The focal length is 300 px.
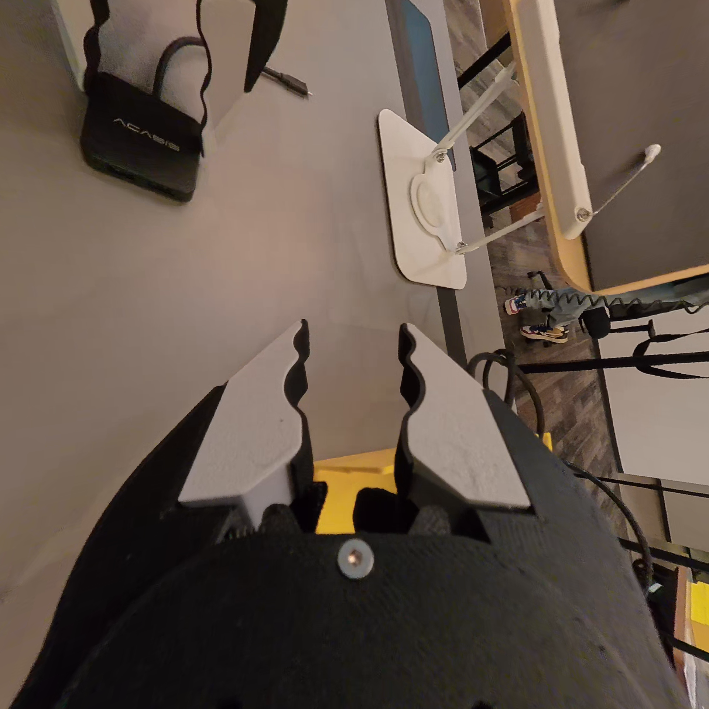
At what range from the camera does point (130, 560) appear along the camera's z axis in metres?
0.052

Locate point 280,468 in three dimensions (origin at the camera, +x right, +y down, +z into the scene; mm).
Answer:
(-17, 26, 68)

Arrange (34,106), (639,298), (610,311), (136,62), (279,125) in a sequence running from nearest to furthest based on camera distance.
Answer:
(34,106) → (136,62) → (279,125) → (639,298) → (610,311)

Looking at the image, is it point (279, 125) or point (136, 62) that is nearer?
point (136, 62)

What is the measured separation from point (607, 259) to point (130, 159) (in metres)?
0.392

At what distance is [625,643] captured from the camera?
0.044 m

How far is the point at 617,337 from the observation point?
3.443 metres

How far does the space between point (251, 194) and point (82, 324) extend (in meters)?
0.160

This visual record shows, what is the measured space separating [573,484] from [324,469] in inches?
6.47

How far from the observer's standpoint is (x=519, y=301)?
2171mm

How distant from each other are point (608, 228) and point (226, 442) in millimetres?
365

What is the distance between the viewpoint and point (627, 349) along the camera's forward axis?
11.183 feet

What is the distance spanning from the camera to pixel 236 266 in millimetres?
239

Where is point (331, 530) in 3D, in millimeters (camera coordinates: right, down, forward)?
(-16, 118, 200)

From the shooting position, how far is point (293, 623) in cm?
4.3

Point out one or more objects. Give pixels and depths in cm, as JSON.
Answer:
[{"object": "dark board", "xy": [633, 134], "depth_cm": 26.9}, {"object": "yellow bin", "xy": [352, 472], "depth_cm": 19.4}, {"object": "switch", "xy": [142, 153], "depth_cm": 19.2}]

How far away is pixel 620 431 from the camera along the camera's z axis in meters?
3.655

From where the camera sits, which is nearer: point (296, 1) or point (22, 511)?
point (22, 511)
